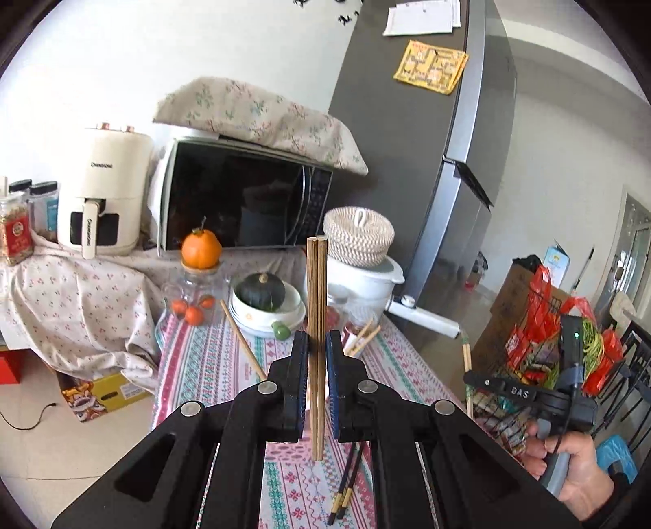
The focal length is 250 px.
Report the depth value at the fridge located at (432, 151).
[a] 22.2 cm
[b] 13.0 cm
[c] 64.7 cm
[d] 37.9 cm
[c] 64.7 cm
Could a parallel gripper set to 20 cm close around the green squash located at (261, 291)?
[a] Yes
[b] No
[a] Yes
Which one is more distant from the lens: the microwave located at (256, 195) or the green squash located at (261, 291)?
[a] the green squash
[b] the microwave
[b] the microwave
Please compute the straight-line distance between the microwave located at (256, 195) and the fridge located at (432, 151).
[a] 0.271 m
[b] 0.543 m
[b] 0.543 m
